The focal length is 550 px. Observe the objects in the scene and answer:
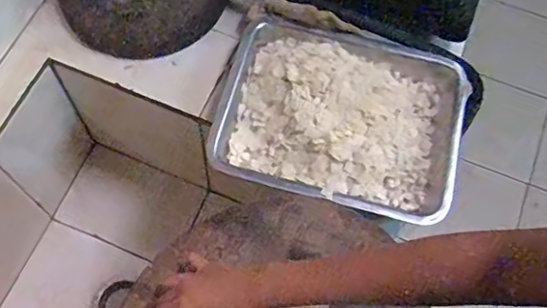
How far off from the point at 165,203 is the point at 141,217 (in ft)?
0.16

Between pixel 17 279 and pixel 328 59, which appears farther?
pixel 17 279

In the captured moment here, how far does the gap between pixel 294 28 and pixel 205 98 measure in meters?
0.15

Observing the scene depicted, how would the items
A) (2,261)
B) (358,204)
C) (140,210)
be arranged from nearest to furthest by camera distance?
(358,204)
(2,261)
(140,210)

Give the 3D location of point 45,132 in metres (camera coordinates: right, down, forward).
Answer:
(-0.382, -0.037, 0.897)

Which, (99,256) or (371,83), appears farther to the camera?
(99,256)

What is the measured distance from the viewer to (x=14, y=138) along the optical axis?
86.9 centimetres

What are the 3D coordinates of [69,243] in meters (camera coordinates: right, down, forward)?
(-0.363, 0.159, 0.945)

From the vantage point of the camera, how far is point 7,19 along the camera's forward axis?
2.302 feet

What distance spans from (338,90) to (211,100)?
168 mm

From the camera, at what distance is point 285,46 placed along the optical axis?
2.503 ft

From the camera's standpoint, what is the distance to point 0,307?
0.88 m

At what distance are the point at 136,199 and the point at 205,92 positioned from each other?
0.33 meters

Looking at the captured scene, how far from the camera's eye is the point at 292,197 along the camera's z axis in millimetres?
655

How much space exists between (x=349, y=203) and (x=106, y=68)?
1.283ft

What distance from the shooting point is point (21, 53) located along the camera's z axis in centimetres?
73.6

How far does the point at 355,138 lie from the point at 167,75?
0.28 metres

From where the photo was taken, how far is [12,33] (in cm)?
71.6

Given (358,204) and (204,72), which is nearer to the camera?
(358,204)

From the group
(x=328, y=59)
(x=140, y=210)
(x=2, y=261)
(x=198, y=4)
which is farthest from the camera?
(x=140, y=210)

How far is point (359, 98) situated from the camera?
0.70 metres

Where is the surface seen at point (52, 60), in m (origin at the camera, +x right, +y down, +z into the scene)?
(-0.315, -0.134, 0.765)

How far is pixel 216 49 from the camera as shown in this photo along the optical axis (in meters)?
0.78
